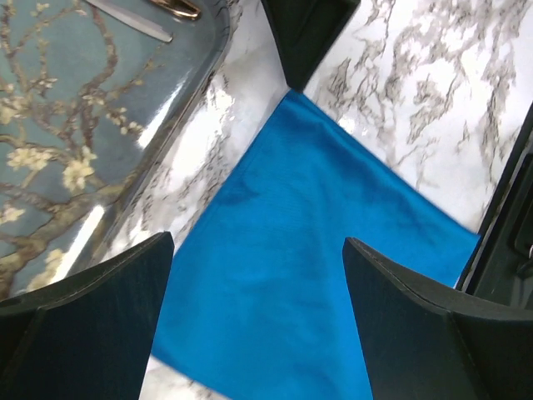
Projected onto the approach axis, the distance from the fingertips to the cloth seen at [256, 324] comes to 1.8 centimetres.
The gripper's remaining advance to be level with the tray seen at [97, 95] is 14.3 centimetres.
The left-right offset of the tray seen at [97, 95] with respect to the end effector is 12.6 centimetres left.
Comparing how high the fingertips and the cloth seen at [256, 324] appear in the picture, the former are higher.
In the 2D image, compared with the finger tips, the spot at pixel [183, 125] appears higher.
